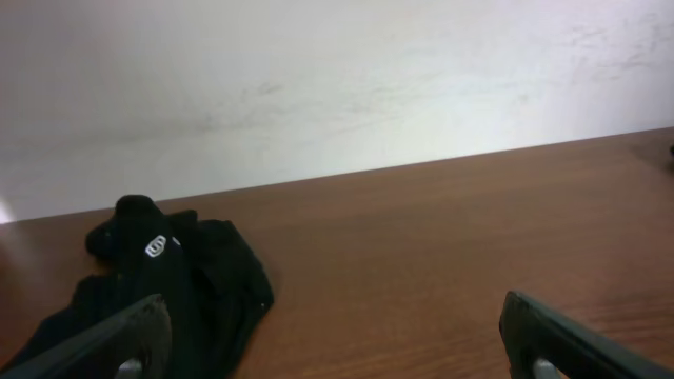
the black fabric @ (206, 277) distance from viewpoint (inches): 13.8
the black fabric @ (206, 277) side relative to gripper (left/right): left
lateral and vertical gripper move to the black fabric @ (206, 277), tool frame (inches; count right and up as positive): -5.3, -6.4
